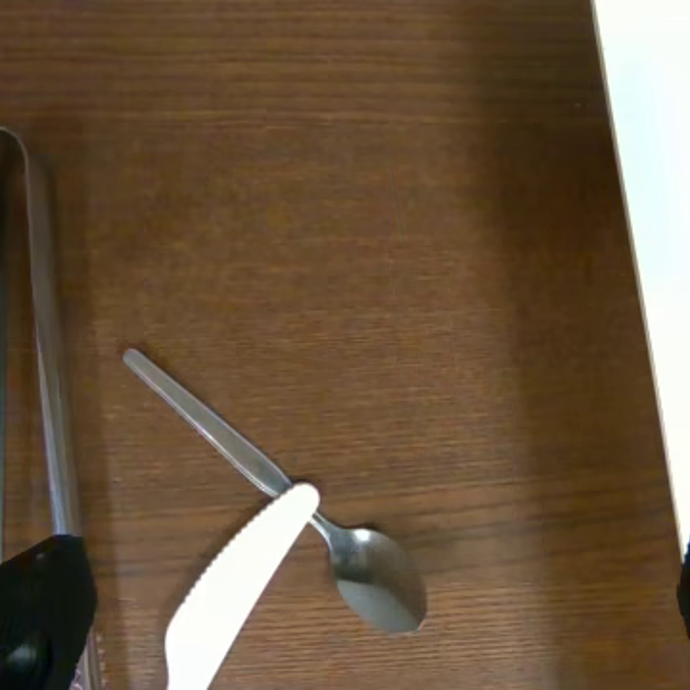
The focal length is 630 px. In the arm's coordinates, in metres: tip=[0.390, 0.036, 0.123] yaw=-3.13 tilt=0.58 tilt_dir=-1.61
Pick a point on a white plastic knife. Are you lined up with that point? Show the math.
White plastic knife: at (217, 606)
Going straight down, the gripper lands at: (376, 482)
Gap right in the image: about -0.055 m
Gap up in the image: about -0.042 m
Image right, in the arm's axes = (cos(yaw), sin(yaw)) = (cos(-3.13), sin(-3.13)) = (-1.000, -0.012)
Image up, in the arm's axes = (-sin(yaw), cos(yaw)) = (0.012, -1.000)
Move = gap right * image right + gap up * image up = -0.055 * (-1.000, -0.012) + (-0.042) * (0.012, -1.000) = (0.054, 0.043) m
New position = tip + move = (0.390, 0.036) + (0.054, 0.043) = (0.444, 0.079) m
Distance to move = sqrt(0.054^2 + 0.043^2) = 0.069 m
Lined up (within 0.02 m)? 0.069 >= 0.02, so no
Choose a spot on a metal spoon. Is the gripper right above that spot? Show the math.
Metal spoon: at (378, 577)
Going straight down, the gripper lands at: (376, 482)
Gap right in the image: about 0.001 m
Gap up in the image: about -0.031 m
Image right, in the arm's axes = (cos(yaw), sin(yaw)) = (cos(-3.13), sin(-3.13)) = (-1.000, -0.012)
Image up, in the arm's axes = (-sin(yaw), cos(yaw)) = (0.012, -1.000)
Move = gap right * image right + gap up * image up = 0.001 * (-1.000, -0.012) + (-0.031) * (0.012, -1.000) = (-0.001, 0.031) m
New position = tip + move = (0.390, 0.036) + (-0.001, 0.031) = (0.389, 0.067) m
Distance to move = sqrt((-0.001)^2 + 0.031^2) = 0.031 m
Lined up (within 0.02 m)? 0.031 >= 0.02, so no
